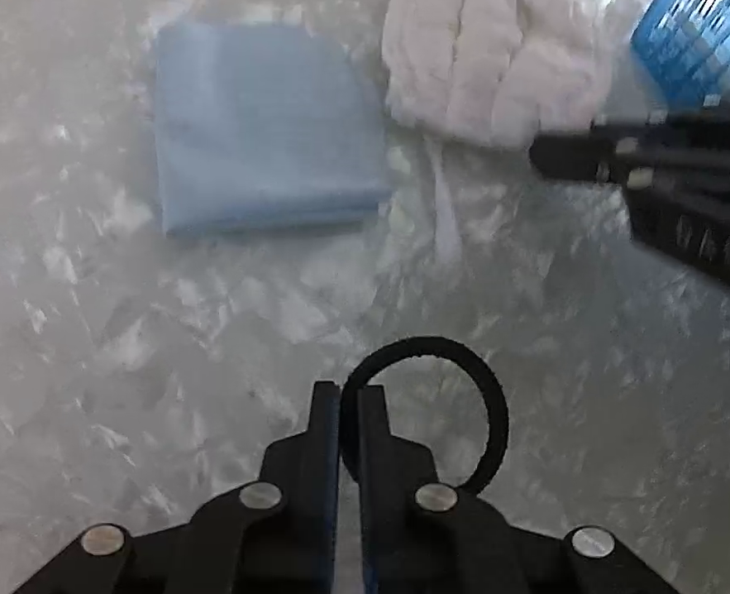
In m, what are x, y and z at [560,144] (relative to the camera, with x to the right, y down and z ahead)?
(0.071, -0.053, 0.166)

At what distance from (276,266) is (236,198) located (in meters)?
0.024

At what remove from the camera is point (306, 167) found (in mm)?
153

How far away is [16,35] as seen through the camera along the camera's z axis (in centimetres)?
15.2

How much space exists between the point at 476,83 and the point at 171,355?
139mm

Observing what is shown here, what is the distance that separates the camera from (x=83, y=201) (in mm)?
142

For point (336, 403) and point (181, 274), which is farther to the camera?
point (181, 274)

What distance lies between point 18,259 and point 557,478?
186mm

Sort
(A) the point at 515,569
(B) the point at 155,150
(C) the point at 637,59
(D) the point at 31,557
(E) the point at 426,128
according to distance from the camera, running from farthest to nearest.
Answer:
(C) the point at 637,59 → (E) the point at 426,128 → (B) the point at 155,150 → (D) the point at 31,557 → (A) the point at 515,569

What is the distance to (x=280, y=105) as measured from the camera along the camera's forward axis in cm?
16.0

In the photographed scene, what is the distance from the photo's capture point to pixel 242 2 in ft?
0.586

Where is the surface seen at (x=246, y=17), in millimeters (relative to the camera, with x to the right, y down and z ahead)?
(-47, -111, 176)

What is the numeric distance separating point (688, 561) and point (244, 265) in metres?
0.201

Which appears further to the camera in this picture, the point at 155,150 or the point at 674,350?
the point at 674,350

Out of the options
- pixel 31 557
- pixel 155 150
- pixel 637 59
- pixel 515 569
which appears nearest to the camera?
pixel 515 569

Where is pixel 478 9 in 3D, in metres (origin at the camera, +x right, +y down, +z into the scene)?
(0.048, -0.116, 0.179)

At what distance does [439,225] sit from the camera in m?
0.166

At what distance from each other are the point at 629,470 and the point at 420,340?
0.099 meters

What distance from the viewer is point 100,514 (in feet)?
0.387

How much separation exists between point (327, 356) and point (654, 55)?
0.764 feet

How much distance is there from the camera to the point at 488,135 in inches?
6.72

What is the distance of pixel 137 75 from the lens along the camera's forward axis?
159 millimetres
